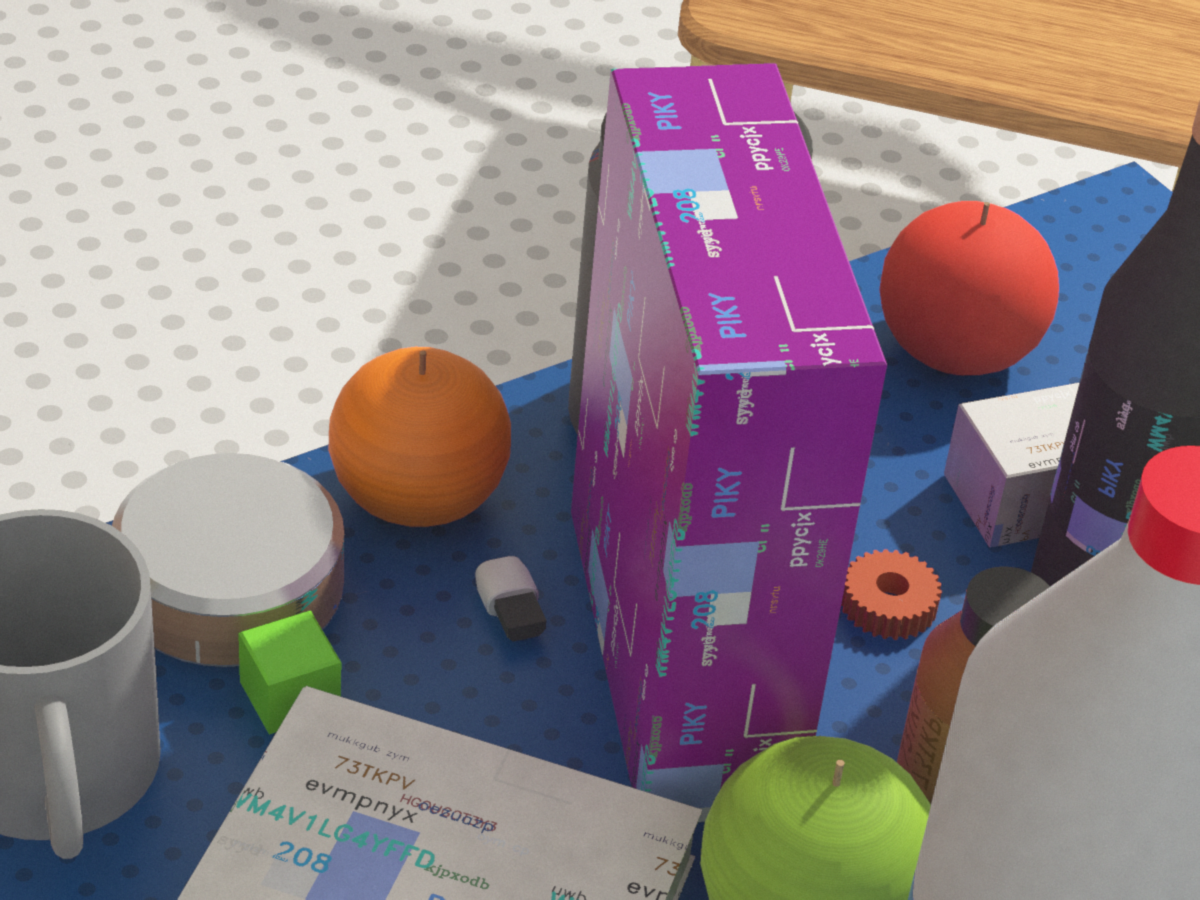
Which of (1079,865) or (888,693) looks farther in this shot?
(888,693)

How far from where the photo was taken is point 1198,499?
600mm

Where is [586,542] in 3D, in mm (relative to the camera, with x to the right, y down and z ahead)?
(-5, 35, 997)

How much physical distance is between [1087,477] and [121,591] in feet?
1.147

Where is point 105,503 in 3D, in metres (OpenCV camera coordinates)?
(-0.406, 0.044, 2.159)

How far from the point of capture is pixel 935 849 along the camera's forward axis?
0.680 metres

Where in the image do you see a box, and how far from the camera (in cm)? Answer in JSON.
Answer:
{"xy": [717, 424], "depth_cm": 79.1}

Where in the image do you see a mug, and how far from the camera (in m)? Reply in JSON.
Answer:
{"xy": [80, 699], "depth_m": 0.854}

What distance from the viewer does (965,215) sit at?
3.548ft

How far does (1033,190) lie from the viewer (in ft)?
8.448

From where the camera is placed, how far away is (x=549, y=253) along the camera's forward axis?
2.446m

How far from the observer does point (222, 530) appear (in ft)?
3.152

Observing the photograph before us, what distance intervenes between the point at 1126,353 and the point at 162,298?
1553 mm

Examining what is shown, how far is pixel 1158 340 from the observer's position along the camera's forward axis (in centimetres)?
90.8

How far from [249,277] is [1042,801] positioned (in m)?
1.826

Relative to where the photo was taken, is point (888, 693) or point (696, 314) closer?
point (696, 314)

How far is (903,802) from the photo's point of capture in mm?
845

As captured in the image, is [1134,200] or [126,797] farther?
[1134,200]

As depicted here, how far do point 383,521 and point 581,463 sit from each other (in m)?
0.083
